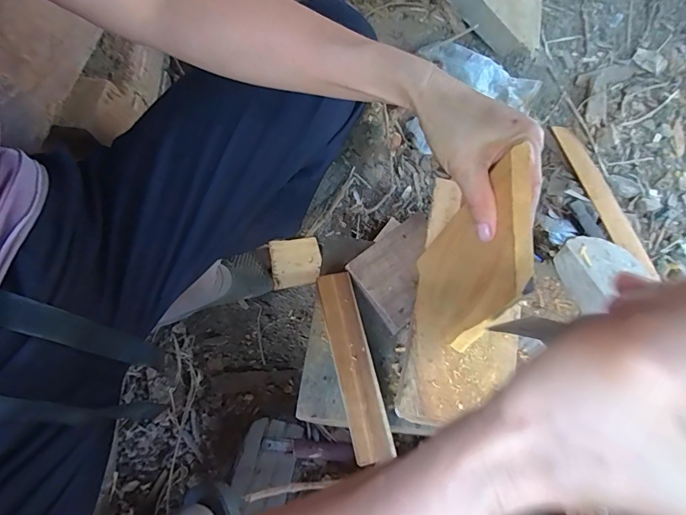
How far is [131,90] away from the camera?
616 mm

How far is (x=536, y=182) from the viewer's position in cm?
28.5

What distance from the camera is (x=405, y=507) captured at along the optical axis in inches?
5.76

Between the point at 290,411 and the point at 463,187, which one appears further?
the point at 290,411

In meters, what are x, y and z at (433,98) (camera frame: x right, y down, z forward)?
(0.065, -0.114, 0.292)

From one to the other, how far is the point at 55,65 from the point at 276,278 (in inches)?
15.01

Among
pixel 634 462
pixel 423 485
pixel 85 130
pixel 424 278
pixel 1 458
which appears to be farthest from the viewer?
pixel 85 130

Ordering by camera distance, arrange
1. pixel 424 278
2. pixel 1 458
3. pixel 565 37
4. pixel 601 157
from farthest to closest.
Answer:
pixel 565 37 → pixel 601 157 → pixel 424 278 → pixel 1 458

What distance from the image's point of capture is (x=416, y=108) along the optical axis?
30.0 cm

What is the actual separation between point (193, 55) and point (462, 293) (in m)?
0.31

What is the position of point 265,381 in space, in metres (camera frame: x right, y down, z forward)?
(-0.113, 0.180, 0.591)

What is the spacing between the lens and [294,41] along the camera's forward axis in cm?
30.2

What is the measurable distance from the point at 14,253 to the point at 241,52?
0.23 metres

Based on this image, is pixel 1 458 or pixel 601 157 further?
pixel 601 157

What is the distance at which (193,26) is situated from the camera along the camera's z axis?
0.976ft

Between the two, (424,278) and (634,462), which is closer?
(634,462)

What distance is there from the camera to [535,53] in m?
0.80

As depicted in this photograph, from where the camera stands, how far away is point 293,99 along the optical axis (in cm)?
36.7

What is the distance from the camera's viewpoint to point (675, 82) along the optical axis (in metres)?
0.80

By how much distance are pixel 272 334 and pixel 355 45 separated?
1.445ft

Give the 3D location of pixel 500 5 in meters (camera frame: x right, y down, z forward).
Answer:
(0.274, -0.439, 0.707)

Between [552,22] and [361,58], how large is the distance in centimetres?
76.8

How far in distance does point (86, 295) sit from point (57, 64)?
30.8cm
